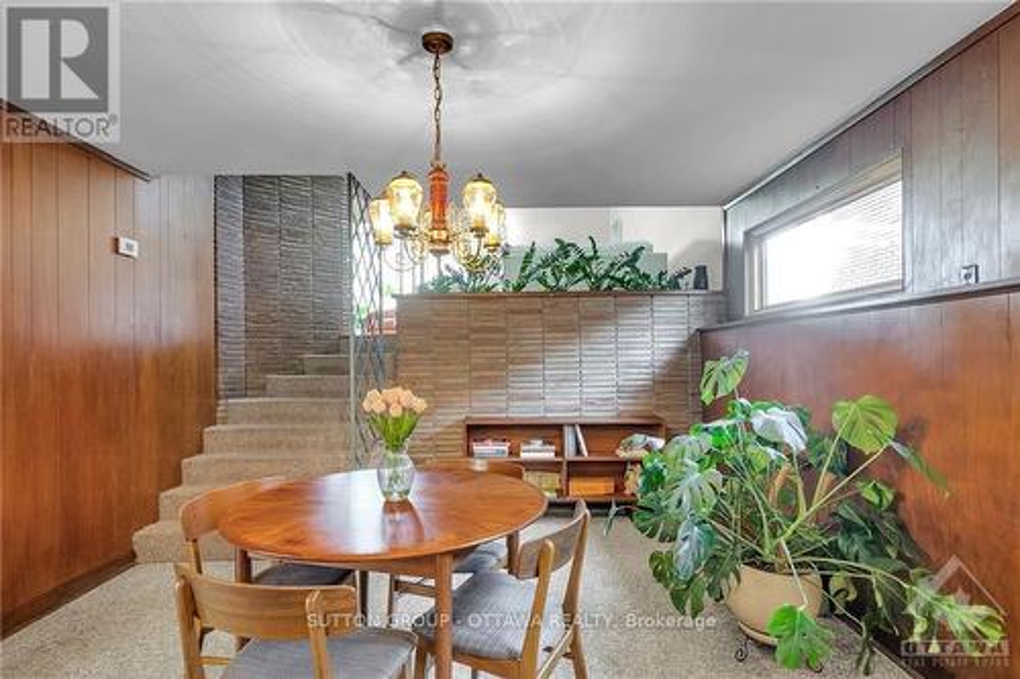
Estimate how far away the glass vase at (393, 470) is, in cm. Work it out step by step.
Endpoints: (404, 444), (403, 500)
Actual span ≈ 20.3 cm
Span in the image = sqrt((404 - 403)^2 + (500 - 444)^2) = 56 px
Focal length ≈ 530 px
Distance = focal length * actual span / span in the image = 530 * 20.3 / 56 = 192.1 cm
